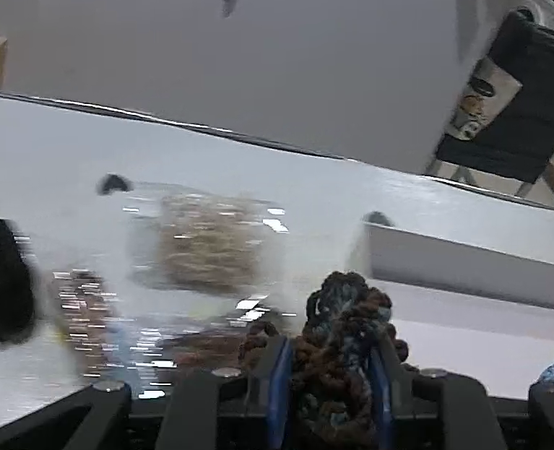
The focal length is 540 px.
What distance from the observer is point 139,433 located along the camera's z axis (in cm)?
9.3

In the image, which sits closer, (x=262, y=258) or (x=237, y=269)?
(x=237, y=269)

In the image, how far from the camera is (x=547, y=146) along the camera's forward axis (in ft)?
4.578

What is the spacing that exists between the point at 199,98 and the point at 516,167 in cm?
90.2

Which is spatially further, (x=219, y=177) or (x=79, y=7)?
(x=79, y=7)

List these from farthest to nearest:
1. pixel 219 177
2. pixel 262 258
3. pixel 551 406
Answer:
pixel 219 177
pixel 262 258
pixel 551 406

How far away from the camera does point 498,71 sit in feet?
4.013

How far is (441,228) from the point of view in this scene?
1.795 feet

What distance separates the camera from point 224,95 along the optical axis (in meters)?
1.192

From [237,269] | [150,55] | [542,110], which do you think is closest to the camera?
[237,269]

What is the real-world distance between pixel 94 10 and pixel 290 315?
36.23 inches

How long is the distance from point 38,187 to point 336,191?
11.37 inches

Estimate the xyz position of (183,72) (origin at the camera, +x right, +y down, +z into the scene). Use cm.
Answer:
(-21.2, -33.6, 115.1)

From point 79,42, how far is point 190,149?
28.97 inches

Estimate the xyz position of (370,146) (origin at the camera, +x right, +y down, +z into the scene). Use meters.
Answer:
(0.230, -0.194, 1.305)

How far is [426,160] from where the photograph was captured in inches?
53.18

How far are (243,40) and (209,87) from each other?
135mm

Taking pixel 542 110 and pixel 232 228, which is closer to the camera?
pixel 232 228

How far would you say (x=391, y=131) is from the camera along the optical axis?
128.0 centimetres

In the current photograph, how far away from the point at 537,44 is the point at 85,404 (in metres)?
1.351

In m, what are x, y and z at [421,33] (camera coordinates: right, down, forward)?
(0.313, -0.425, 1.107)

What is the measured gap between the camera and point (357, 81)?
1184mm

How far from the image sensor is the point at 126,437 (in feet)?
0.299
